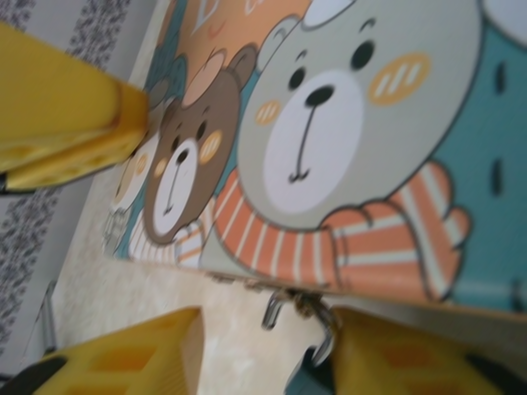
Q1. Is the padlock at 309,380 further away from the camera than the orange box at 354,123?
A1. Yes.

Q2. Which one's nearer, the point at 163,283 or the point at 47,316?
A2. The point at 163,283.

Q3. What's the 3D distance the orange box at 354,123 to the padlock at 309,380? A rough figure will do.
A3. 7 cm.

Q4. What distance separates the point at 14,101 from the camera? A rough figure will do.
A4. 8 cm.

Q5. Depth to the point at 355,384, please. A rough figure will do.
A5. 7 cm.

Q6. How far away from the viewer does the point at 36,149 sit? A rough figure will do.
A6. 9 cm.

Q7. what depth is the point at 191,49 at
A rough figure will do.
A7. 11 cm.

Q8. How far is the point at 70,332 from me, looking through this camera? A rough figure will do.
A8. 41 cm.

